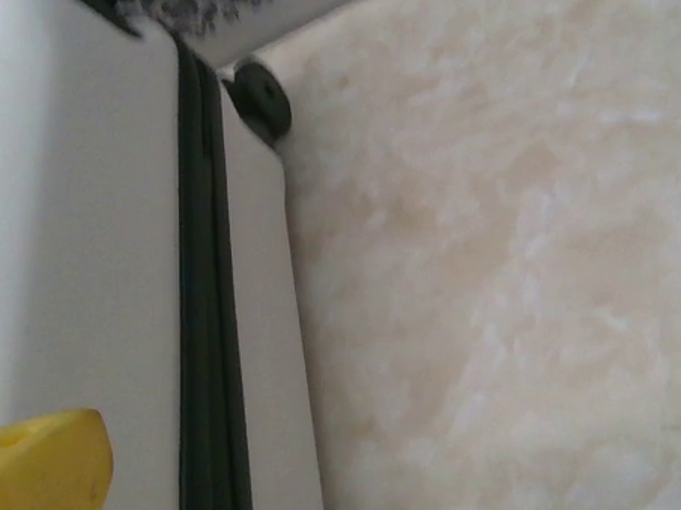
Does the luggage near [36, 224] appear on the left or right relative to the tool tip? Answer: Left
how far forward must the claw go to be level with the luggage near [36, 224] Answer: 0.120 m
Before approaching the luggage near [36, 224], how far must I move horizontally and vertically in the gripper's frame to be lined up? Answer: Left 0.129 m, down 0.022 m
